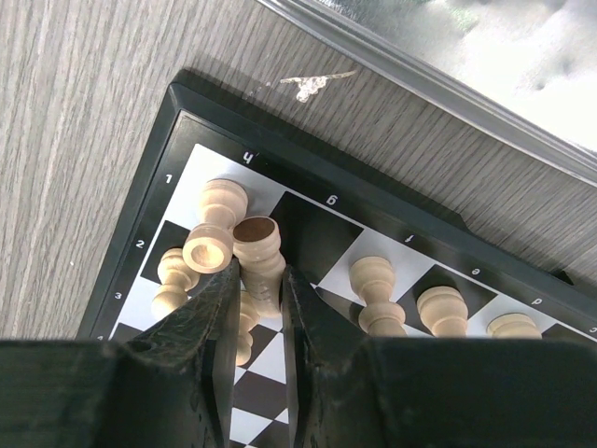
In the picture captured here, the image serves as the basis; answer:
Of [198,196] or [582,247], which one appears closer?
[198,196]

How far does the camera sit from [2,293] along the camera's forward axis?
7.26 inches

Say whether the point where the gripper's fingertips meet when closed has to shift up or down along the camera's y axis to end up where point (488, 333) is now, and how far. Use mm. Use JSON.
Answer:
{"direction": "down", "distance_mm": 28}

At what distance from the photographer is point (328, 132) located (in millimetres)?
140

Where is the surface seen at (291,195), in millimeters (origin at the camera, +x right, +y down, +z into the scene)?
(-3, -10, 136)

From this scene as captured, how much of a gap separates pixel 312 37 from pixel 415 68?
0.109ft

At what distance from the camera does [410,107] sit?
13.6cm

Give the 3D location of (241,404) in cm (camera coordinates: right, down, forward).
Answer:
(-3.0, 9.4, 20.7)

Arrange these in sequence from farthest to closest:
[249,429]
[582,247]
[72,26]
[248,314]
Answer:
[249,429]
[582,247]
[248,314]
[72,26]

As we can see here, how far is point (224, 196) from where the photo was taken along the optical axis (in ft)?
0.41

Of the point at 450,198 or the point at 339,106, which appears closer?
the point at 339,106

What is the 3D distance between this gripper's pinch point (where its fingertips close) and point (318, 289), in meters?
0.03

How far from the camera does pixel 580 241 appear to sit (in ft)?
0.55

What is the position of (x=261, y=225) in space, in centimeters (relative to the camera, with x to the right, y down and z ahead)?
(-1.3, 0.0, 13.5)

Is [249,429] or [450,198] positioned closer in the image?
[450,198]

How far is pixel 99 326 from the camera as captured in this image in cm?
17.4

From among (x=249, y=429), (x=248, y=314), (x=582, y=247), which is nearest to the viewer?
(x=248, y=314)

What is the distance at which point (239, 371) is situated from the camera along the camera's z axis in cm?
19.1

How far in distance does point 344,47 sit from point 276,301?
89mm

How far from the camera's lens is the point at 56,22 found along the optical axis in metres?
0.12

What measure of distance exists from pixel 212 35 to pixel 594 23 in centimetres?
11.1

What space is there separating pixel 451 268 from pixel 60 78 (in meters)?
0.15

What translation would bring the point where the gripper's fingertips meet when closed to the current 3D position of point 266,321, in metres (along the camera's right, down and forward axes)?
(0.001, 0.024, 0.022)

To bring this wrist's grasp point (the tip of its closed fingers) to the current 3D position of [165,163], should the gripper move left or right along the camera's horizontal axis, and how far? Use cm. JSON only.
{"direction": "left", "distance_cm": 2.9}

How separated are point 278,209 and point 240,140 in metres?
0.03

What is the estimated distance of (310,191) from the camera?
135 millimetres

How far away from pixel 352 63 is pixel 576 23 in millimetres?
63
